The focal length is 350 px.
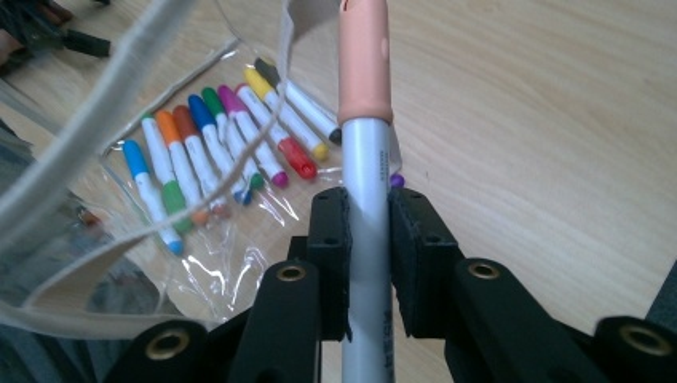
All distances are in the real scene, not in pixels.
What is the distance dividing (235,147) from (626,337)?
305 mm

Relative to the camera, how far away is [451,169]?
0.300 metres

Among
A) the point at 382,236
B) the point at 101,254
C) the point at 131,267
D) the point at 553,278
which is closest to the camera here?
the point at 382,236

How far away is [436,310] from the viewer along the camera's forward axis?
3.12 inches

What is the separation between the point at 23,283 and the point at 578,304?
46.9 centimetres

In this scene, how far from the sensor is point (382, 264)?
0.103 m

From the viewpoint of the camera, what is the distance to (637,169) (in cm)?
27.9

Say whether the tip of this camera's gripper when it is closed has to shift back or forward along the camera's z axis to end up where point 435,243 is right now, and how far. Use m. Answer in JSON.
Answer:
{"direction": "back", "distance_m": 0.036}

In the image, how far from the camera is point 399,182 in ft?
0.947

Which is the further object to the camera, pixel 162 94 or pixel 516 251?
pixel 162 94

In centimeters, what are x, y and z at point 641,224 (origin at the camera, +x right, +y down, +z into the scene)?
(23.1, 2.5, 26.3)

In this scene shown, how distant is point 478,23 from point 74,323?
0.406 meters

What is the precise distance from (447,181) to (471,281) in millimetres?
239

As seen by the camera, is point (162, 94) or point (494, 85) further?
point (162, 94)

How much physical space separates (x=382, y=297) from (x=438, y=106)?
26.6 cm

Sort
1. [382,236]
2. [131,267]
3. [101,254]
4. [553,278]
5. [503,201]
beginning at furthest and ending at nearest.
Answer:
[131,267] > [503,201] > [553,278] > [101,254] > [382,236]

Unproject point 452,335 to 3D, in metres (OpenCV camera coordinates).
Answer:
(0.025, 0.032, 0.077)

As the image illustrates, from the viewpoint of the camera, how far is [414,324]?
80 millimetres

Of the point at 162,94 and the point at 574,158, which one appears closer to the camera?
the point at 574,158

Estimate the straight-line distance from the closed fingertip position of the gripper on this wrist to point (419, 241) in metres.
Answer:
0.035

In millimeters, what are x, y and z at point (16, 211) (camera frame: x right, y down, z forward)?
(-92, 6, 99)

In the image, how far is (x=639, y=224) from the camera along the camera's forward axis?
0.863 feet

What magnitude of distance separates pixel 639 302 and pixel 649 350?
25.5 cm

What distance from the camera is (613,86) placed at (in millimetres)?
310

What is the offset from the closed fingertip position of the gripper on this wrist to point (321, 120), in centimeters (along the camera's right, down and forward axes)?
(-2.4, -7.2, 20.6)

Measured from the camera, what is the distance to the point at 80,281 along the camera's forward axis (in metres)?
0.134

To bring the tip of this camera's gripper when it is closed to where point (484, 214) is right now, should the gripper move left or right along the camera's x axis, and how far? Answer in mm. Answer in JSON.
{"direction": "right", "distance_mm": 110}
